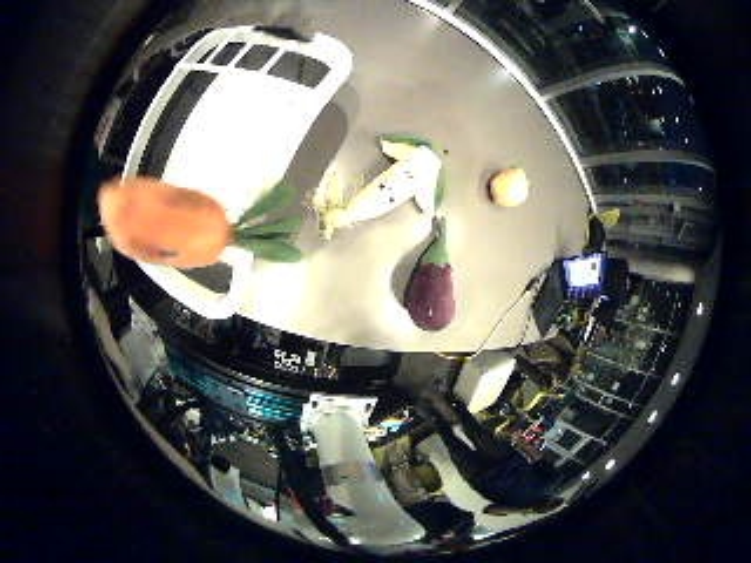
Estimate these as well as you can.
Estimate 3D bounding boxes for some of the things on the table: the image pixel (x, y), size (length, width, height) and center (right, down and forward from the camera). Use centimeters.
1. purple eggplant: [428, 299]; [18.8, 7.1, 8.5]; [9.0, -1.4, 30.5] cm

